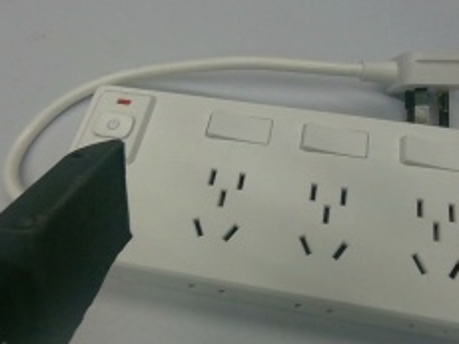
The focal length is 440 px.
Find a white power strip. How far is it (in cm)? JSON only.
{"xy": [296, 205], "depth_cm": 18.2}
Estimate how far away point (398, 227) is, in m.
0.17
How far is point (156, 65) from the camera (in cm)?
23.9
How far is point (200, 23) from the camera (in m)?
0.28
